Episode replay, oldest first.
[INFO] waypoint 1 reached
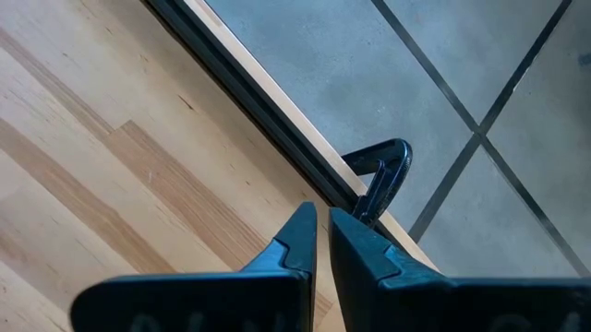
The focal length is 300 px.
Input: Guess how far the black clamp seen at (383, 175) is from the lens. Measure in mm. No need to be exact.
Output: Around 275 millimeters.
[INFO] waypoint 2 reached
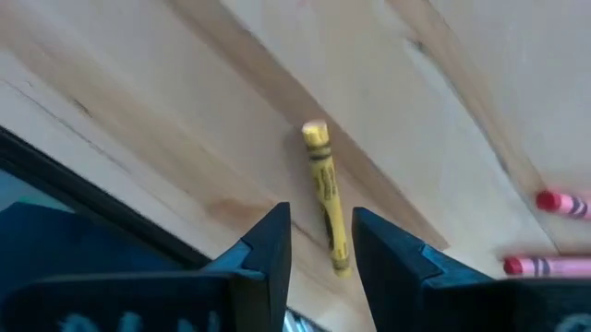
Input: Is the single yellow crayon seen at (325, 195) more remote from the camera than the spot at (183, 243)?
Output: Nope.
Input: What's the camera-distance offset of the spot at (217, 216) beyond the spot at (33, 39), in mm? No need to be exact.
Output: Around 41 millimeters.
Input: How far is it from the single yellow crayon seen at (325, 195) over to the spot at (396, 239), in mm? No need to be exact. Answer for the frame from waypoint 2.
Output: Around 44 millimeters.
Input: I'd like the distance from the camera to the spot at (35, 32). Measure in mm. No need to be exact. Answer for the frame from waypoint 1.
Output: Around 209 millimeters.
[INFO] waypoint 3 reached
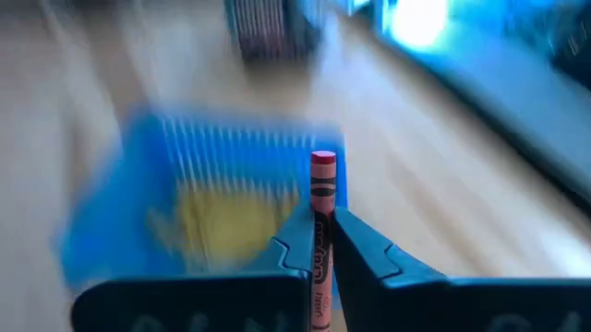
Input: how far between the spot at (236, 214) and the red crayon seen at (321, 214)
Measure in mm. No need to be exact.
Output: Around 138 millimeters.
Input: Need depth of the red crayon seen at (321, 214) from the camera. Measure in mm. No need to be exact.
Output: Around 98 millimeters.
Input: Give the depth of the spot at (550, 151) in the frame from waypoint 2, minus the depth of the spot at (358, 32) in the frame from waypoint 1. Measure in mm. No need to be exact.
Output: -1351 millimeters.
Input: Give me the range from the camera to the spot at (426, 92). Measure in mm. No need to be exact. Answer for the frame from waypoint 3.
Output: Around 358 millimeters.
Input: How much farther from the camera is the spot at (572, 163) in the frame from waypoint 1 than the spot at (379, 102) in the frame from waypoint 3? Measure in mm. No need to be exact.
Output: 1718 millimeters.
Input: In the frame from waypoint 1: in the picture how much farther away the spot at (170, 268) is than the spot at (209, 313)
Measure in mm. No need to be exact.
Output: Around 183 millimeters.
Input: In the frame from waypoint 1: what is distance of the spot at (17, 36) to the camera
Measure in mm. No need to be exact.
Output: Around 204 millimeters.
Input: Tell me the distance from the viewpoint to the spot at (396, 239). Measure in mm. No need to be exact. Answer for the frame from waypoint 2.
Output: Around 78 millimeters.
